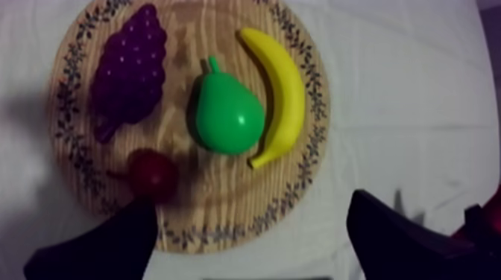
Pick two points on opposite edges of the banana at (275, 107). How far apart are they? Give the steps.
Physical size ≈ 13.6 cm
Edge pixels: (270, 37), (279, 157)
Size in pixels = √((279 - 270)² + (157 - 37)²) = 120 px
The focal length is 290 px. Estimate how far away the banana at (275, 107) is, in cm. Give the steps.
Depth = focal length × physical size / size in pixels = 290 × 13.6 / 120 = 32.9 cm
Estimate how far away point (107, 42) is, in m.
0.232
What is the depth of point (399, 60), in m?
0.462
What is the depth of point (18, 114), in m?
0.229
